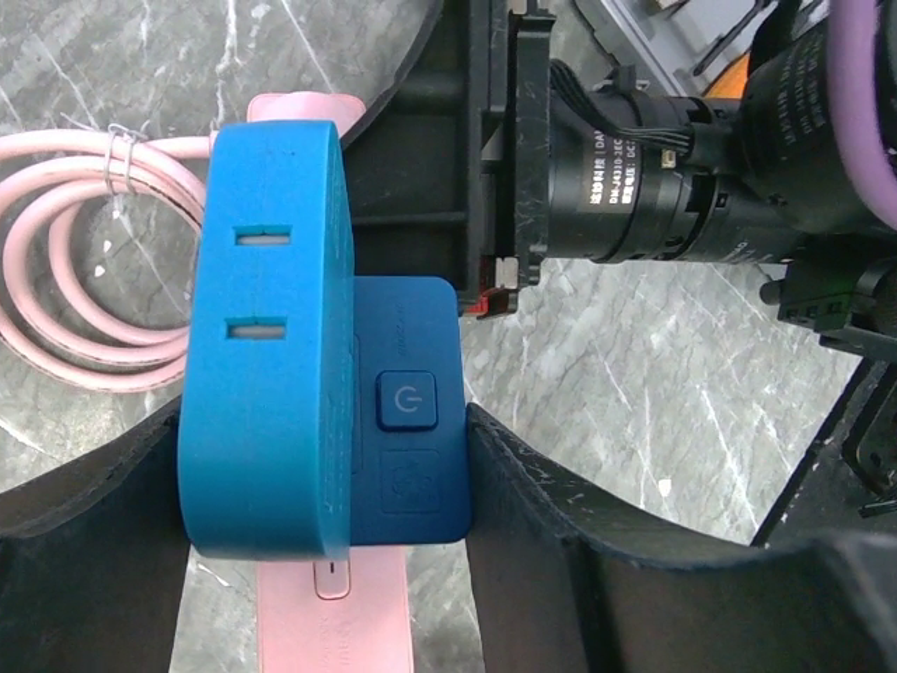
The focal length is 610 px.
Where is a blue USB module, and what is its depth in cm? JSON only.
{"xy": [265, 438], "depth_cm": 8.7}
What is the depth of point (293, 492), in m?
0.09
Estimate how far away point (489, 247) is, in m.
0.18
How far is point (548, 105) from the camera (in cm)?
17.1
